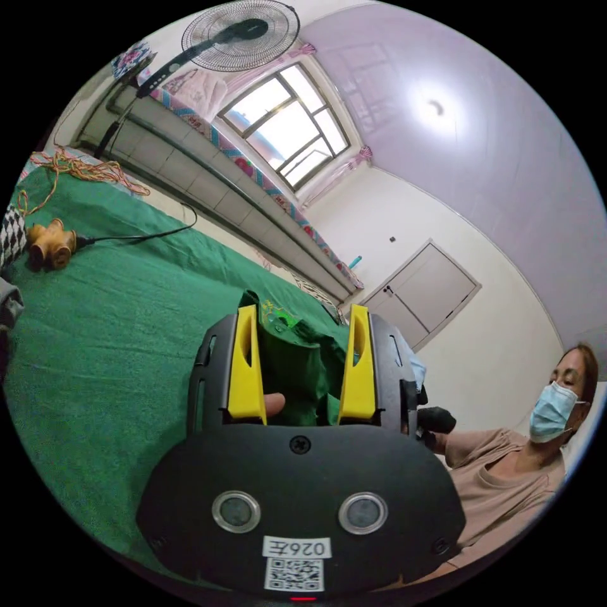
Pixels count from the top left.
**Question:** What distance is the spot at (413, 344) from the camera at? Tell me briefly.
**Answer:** Close to 2.48 m.

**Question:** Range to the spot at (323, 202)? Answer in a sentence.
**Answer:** The spot at (323, 202) sits about 3.75 m away.

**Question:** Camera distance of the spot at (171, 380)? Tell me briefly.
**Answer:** About 0.17 m.

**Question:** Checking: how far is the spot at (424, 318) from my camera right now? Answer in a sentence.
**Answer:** The camera is 2.48 m from the spot at (424, 318).

